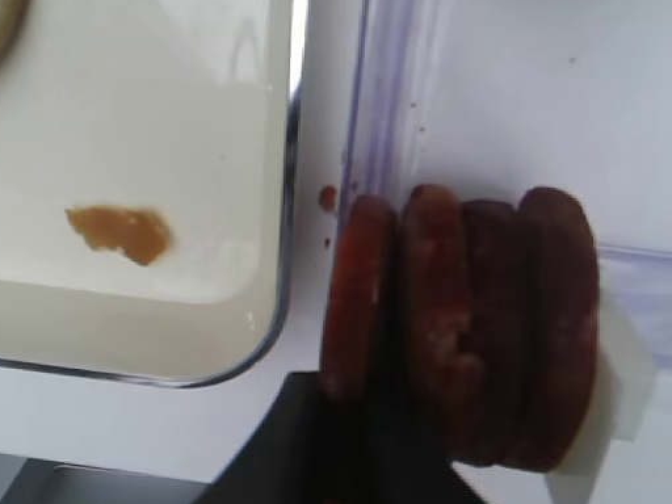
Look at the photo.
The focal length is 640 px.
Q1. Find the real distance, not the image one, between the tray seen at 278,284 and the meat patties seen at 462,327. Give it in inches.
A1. 2.1

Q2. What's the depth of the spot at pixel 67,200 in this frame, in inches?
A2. 6.6

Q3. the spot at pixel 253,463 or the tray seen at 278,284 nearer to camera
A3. spot at pixel 253,463

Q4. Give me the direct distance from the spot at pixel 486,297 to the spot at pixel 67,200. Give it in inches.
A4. 4.4

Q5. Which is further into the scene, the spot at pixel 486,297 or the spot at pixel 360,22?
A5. spot at pixel 360,22

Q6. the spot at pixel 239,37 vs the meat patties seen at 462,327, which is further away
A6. spot at pixel 239,37

